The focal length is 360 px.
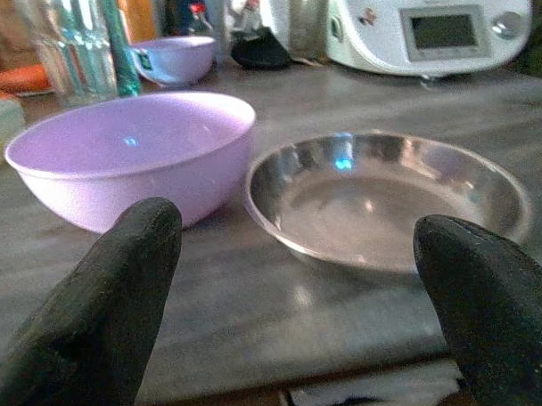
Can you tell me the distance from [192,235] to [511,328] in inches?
7.28

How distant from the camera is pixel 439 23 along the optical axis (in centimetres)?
48.8

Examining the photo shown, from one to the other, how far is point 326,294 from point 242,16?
1.925ft

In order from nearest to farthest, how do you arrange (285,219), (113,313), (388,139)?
(113,313) < (285,219) < (388,139)

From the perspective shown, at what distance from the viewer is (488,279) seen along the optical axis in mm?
69

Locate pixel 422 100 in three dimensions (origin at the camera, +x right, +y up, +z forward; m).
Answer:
(0.176, 0.120, 0.417)

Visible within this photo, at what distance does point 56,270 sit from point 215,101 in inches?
5.76

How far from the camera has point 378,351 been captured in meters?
0.16

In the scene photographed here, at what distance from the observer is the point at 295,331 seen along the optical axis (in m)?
0.17

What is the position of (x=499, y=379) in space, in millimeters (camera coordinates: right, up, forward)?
(41, -32, 65)

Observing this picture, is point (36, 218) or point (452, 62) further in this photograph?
point (452, 62)

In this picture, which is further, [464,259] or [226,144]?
[226,144]

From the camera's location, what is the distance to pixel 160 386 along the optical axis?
0.15 meters

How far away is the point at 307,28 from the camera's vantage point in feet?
2.06

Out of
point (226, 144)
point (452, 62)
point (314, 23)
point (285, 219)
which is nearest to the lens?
point (226, 144)

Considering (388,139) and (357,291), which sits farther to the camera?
(388,139)

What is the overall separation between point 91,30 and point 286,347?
1.340ft

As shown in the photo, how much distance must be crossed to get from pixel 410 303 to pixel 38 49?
0.42 metres

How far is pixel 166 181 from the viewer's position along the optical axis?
0.17m

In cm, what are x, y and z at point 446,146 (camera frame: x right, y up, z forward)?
(12.0, 3.9, 24.5)

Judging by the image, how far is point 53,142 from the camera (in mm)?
226

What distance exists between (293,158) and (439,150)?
10.1cm

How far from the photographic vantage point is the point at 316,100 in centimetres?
43.7
